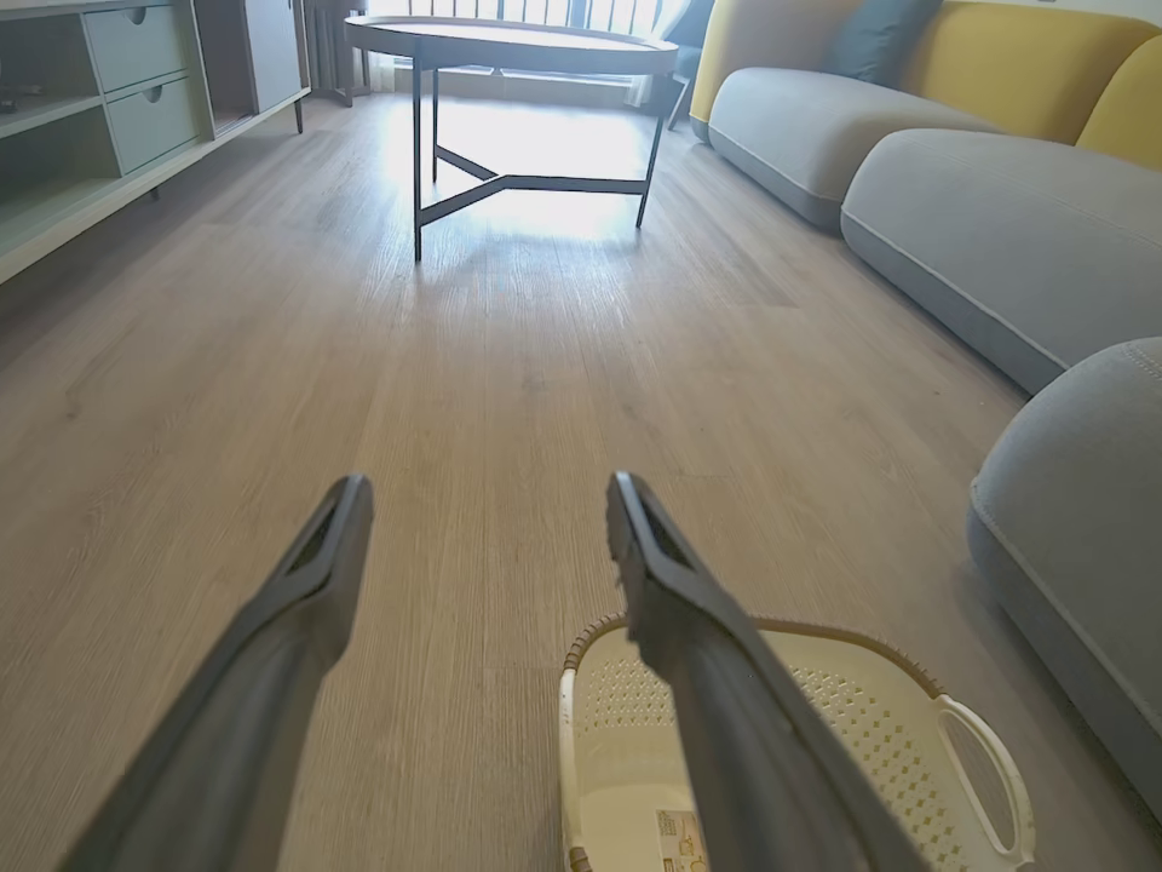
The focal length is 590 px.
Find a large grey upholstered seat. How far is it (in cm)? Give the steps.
Position in the image: (1127, 500)
Edges: (1127, 343), (1127, 774)
Size in the image = 774 - 343 = 431 px
True size ~ 39.1 cm
Distance = focal length * true size / size in the image = 590 * 39.1 / 431 = 53.5 cm
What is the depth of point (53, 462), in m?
0.819
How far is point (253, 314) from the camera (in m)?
1.176
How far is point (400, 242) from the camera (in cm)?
150.7
